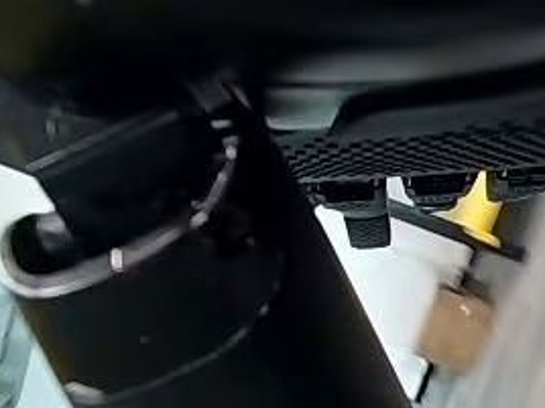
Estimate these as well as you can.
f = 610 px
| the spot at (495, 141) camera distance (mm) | 75 |
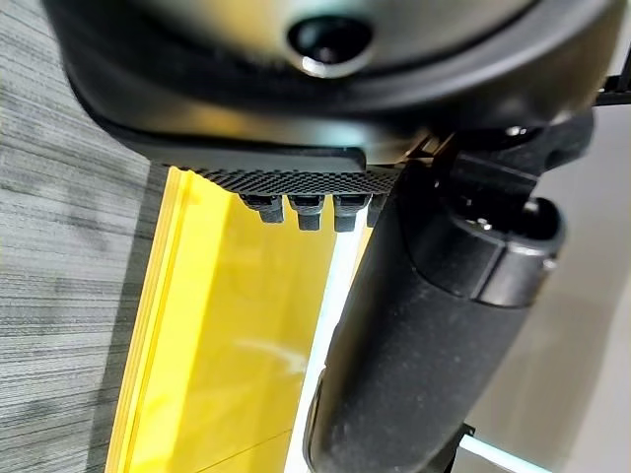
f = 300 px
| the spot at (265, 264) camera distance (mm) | 638 |
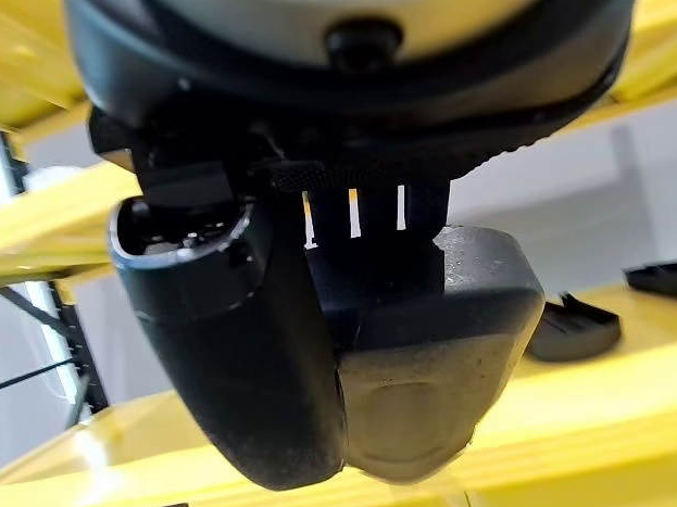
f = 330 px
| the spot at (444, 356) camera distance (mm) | 84 |
